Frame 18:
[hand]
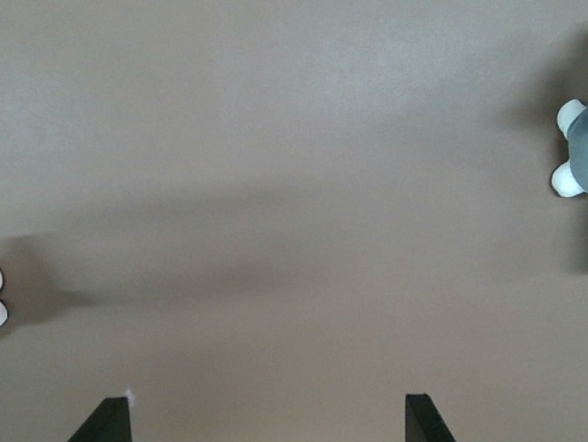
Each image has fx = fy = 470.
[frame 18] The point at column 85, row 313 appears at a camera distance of 0.621 meters.
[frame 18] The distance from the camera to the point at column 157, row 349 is 0.627 meters.
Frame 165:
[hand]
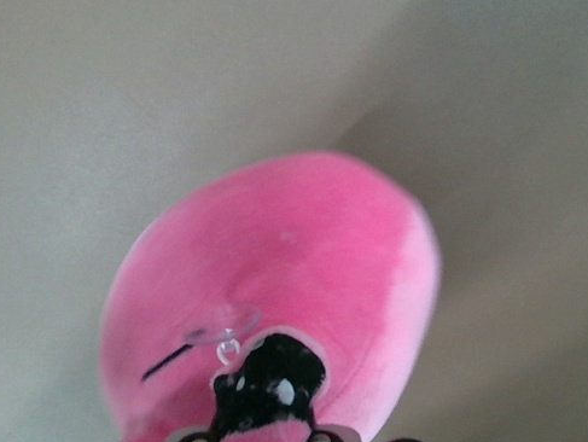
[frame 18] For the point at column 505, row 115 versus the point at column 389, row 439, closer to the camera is the point at column 505, row 115.
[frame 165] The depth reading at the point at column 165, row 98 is 0.474 meters.
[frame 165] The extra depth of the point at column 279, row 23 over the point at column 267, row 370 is 0.295 meters.
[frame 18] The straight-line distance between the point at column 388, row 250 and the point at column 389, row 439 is 0.273 meters.
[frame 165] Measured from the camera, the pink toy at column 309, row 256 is 0.183 meters away.
